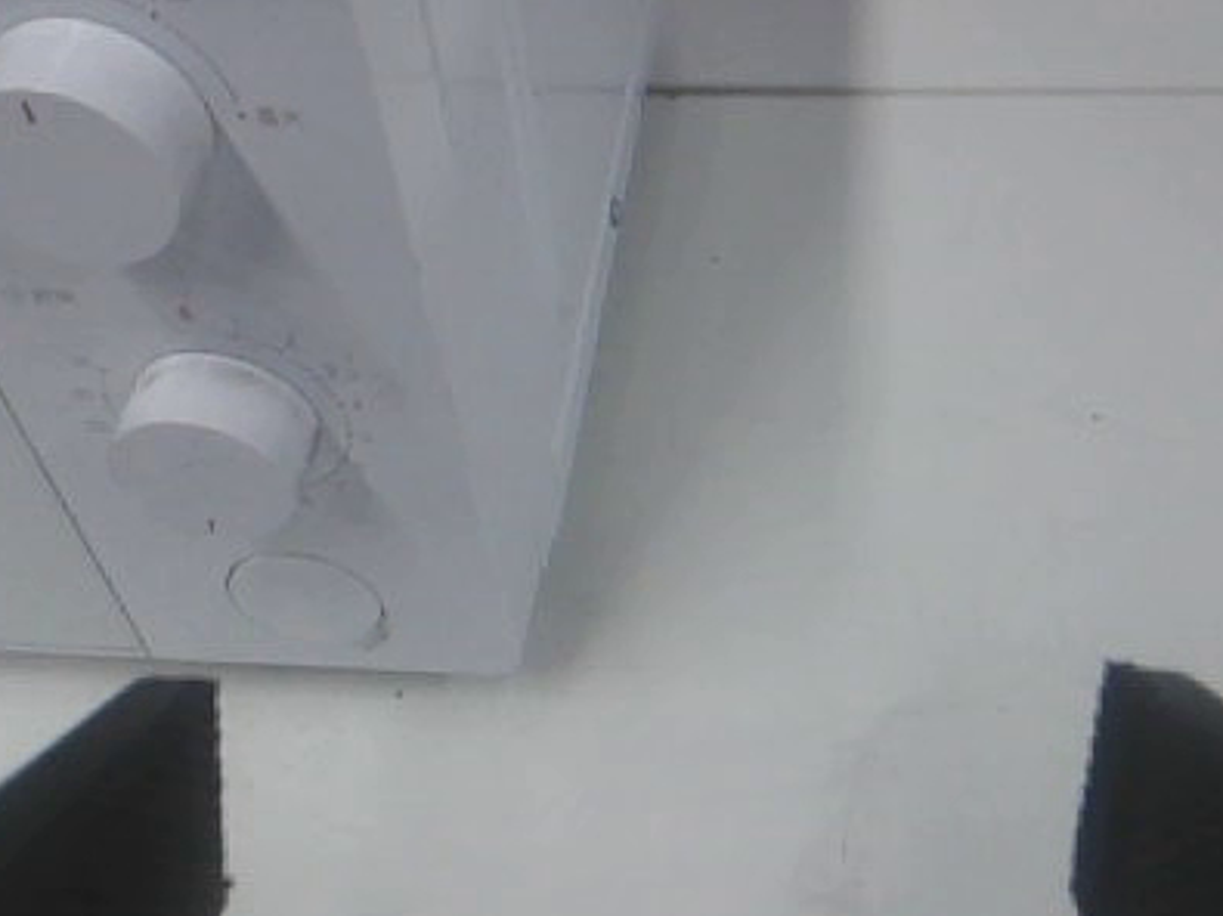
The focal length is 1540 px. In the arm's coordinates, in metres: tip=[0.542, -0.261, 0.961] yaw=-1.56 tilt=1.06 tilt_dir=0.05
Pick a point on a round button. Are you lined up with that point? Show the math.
Round button: at (82, 140)
Going straight down, the gripper lands: below the image
Error right in the image ≈ -0.089 m
Error up in the image ≈ 0.130 m
Image right, in the arm's axes = (cos(yaw), sin(yaw)) = (cos(-1.56), sin(-1.56)) = (0.011, -1.000)
Image up, in the arm's axes = (-sin(yaw), cos(yaw)) = (1.000, 0.011)
Move = error right × image right + error up × image up = -0.089 × (0.011, -1.000) + 0.130 × (1.000, 0.011) = (0.129, 0.090) m
Goal = tip + move = (0.542, -0.261) + (0.129, 0.090) = (0.671, -0.171) m
Distance to move = √(0.129² + 0.090²) = 0.157 m
Lined up (within 0.02 m)? 0.157 ≥ 0.02, so no
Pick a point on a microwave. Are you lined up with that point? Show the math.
Microwave: at (150, 69)
Going straight down, the gripper lands: below the image
Error right in the image ≈ -0.078 m
Error up in the image ≈ 0.142 m
Image right, in the arm's axes = (cos(yaw), sin(yaw)) = (cos(-1.56), sin(-1.56)) = (0.011, -1.000)
Image up, in the arm's axes = (-sin(yaw), cos(yaw)) = (1.000, 0.011)
Move = error right × image right + error up × image up = -0.078 × (0.011, -1.000) + 0.142 × (1.000, 0.011) = (0.141, 0.080) m
Goal = tip + move = (0.542, -0.261) + (0.141, 0.080) = (0.683, -0.181) m
Distance to move = √(0.141² + 0.080²) = 0.162 m
Lined up (within 0.02 m)? 0.162 ≥ 0.02, so no
